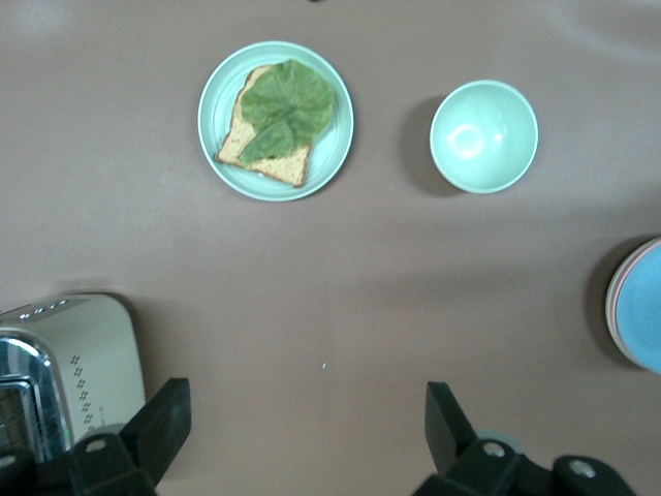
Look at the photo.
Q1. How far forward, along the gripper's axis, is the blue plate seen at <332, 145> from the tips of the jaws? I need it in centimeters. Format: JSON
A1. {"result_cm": 38.0}

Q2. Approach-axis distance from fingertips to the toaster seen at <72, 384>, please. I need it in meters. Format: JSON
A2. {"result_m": 0.232}

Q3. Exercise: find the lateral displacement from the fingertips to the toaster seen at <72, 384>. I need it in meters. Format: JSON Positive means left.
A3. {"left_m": 0.256}

